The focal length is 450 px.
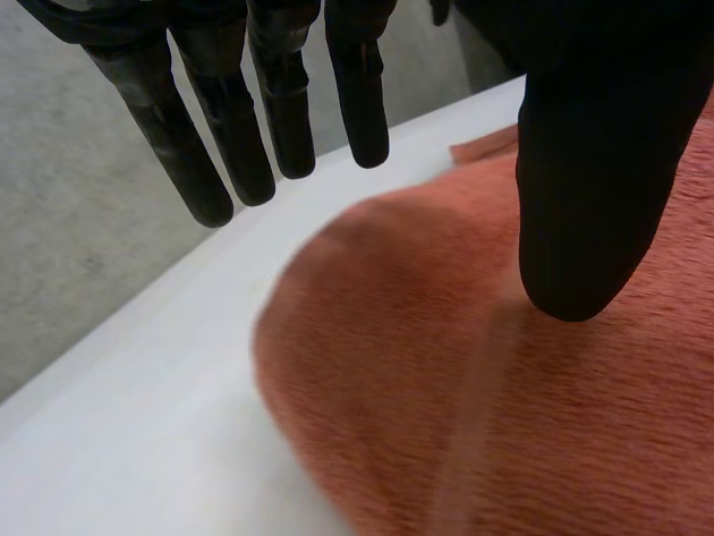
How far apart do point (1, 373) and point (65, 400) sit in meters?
0.192

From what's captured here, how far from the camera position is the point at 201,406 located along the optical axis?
0.908 ft

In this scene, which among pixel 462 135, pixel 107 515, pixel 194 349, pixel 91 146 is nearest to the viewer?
pixel 107 515

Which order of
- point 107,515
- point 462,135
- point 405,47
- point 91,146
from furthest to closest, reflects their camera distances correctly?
point 405,47, point 91,146, point 462,135, point 107,515

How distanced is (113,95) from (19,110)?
0.126 m

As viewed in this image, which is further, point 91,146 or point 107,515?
point 91,146

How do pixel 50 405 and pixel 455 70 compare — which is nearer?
pixel 50 405

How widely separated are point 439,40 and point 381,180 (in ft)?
3.332

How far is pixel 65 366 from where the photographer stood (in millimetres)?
525

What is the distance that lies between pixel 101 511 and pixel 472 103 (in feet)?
1.886

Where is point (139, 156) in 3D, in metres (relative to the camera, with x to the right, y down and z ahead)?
(-0.335, -0.172, 0.685)

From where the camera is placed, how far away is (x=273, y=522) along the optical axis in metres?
0.170

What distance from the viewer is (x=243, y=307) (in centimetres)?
38.3

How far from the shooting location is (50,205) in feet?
1.940

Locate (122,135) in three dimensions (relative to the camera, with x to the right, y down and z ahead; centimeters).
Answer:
(-35.4, -20.1, 67.0)

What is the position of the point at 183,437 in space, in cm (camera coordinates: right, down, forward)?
(-10.1, 9.9, 25.6)

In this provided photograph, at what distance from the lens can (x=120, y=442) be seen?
290 mm

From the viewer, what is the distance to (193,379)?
0.316 meters

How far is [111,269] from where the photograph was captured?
63.9 cm

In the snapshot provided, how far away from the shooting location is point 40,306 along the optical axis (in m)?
0.571

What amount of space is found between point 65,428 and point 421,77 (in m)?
1.187

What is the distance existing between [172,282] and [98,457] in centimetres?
34.3
